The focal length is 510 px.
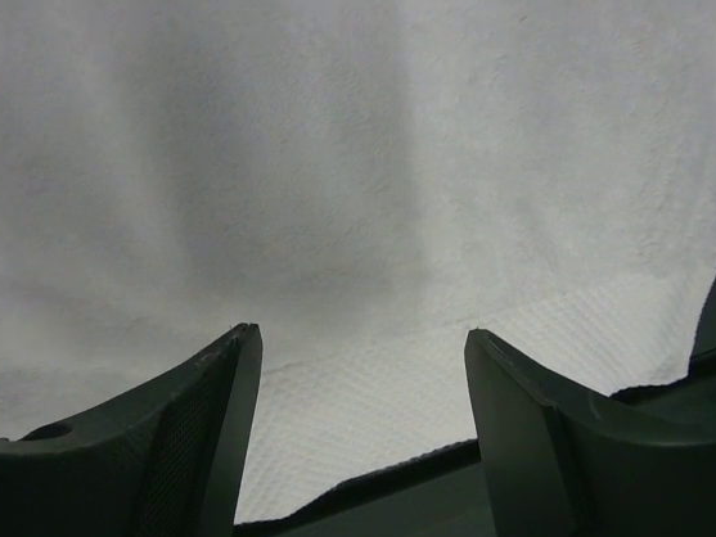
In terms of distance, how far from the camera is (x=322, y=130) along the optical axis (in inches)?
6.22

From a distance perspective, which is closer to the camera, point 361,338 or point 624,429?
point 624,429

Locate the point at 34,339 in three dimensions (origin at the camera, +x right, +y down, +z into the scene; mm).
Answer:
(-101, 22, 159)

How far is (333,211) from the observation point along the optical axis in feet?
0.559

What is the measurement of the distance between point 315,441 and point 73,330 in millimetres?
104

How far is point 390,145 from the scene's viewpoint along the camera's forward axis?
6.54 inches

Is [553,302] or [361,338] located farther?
[553,302]

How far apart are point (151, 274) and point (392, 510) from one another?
0.552 ft

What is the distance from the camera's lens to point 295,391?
198 millimetres

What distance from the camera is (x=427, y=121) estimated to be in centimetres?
16.6

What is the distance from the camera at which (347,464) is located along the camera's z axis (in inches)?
8.85

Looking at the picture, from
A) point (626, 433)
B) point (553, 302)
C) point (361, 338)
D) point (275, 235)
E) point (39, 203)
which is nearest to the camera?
point (626, 433)

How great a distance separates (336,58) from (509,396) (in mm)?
107

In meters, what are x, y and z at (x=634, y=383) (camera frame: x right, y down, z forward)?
(0.148, 0.062, 0.263)

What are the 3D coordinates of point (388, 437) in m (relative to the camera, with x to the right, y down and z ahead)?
(0.014, 0.076, 0.225)

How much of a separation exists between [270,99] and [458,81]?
61 mm

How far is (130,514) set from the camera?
0.069 metres

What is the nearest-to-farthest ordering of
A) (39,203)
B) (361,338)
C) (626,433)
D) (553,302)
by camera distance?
1. (626,433)
2. (39,203)
3. (361,338)
4. (553,302)

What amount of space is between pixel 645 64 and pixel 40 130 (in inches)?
7.80

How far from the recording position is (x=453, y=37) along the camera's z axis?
0.157 metres

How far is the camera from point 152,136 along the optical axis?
14.5cm

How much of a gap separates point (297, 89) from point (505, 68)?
70mm

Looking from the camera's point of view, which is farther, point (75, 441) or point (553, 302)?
point (553, 302)
